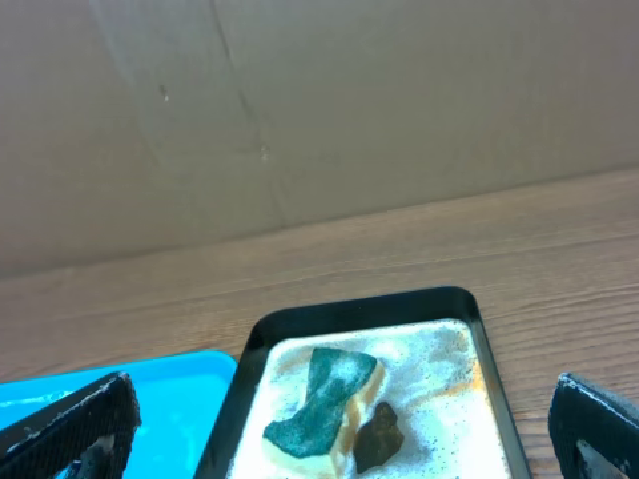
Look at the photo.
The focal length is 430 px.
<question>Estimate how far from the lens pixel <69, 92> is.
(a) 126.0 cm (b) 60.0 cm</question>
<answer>(b) 60.0 cm</answer>
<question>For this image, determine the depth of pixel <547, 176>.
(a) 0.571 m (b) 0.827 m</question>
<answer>(a) 0.571 m</answer>
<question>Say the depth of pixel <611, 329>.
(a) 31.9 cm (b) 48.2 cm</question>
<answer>(a) 31.9 cm</answer>
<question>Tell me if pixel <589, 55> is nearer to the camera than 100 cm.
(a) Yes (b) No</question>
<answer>(a) Yes</answer>
